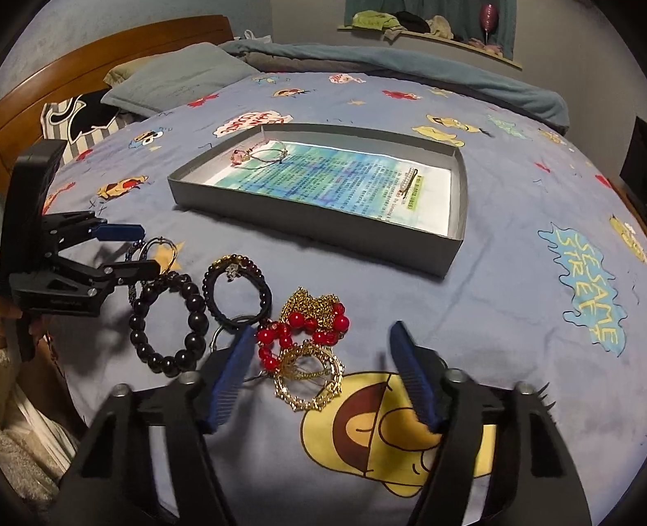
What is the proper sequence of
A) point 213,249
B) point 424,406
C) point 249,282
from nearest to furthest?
1. point 424,406
2. point 249,282
3. point 213,249

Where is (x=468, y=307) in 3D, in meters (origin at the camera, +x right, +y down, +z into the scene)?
(0.097, 0.029, 0.147)

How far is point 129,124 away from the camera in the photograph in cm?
64.4

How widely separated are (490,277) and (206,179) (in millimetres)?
330

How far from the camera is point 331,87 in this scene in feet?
2.240

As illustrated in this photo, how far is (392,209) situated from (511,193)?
0.597 feet

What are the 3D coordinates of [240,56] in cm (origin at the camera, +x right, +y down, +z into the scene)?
(-45.5, -114.5, 99.0)

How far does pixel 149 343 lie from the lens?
0.156 meters

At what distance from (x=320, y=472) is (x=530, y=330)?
16.4cm

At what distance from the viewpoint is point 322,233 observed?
188 mm

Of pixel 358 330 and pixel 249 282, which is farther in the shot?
pixel 249 282

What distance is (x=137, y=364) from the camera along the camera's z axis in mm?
143

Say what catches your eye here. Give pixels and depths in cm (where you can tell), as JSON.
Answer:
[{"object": "red bead bracelet", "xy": [307, 324]}, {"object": "wooden headboard", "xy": [98, 53]}, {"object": "folded blanket", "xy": [405, 66], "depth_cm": 83.1}, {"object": "black hair tie", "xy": [237, 291]}, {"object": "pillow", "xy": [180, 74], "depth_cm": 69.6}, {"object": "large black bead bracelet", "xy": [167, 324]}]

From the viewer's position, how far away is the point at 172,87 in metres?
0.646

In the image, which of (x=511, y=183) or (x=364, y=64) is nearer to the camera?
(x=511, y=183)

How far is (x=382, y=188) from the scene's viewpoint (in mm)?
250

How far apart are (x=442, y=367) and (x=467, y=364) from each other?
6.3cm

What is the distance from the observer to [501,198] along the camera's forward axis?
0.783 feet
